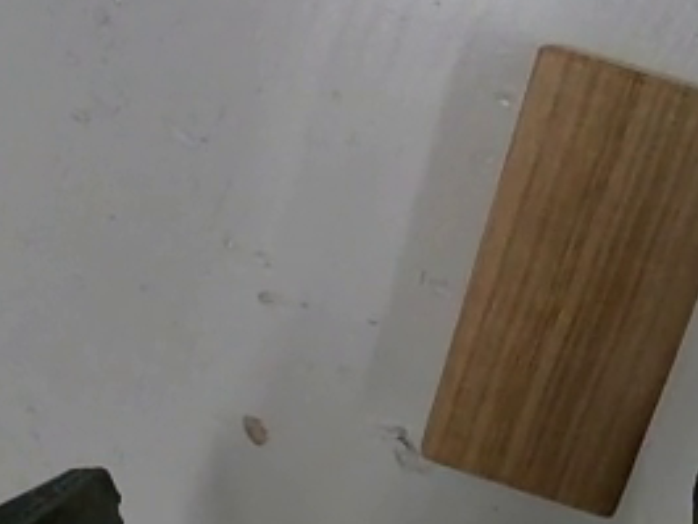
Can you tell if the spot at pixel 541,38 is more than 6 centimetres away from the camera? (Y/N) Y
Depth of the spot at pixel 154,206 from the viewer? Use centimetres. It's 17.9 centimetres away.
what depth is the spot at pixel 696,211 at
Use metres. Looks like 0.130 metres.
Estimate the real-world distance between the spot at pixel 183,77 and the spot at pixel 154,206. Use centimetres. They're about 2.2 centimetres apart.
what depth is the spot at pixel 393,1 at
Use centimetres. 16.2 centimetres or so.
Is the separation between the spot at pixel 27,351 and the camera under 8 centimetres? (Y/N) N
